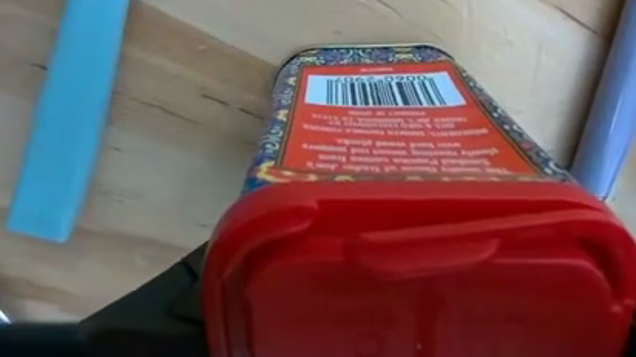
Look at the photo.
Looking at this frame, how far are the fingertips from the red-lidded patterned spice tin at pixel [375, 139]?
45 mm

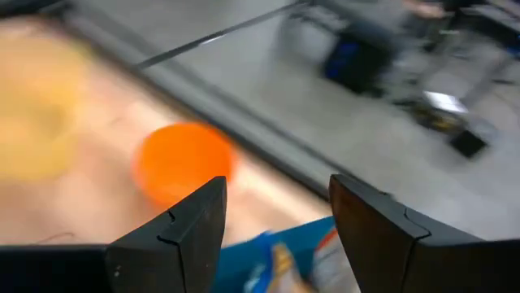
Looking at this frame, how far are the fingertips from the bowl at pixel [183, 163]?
285 mm

